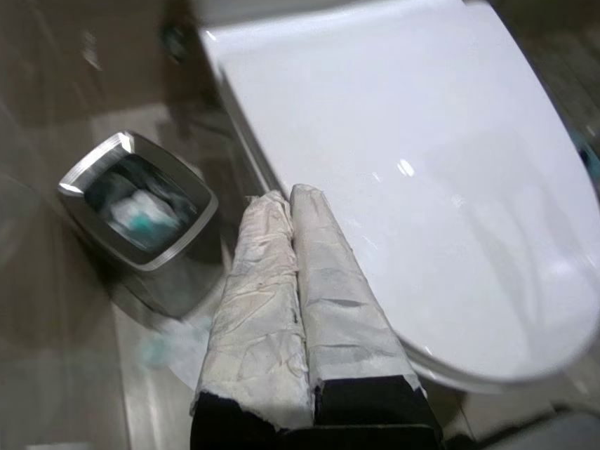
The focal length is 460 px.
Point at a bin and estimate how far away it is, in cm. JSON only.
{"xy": [169, 267], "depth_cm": 67.4}
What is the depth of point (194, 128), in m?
1.08
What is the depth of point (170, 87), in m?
1.06
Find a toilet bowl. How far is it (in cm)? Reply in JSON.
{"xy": [387, 104], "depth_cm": 56.5}
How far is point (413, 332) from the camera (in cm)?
45.5
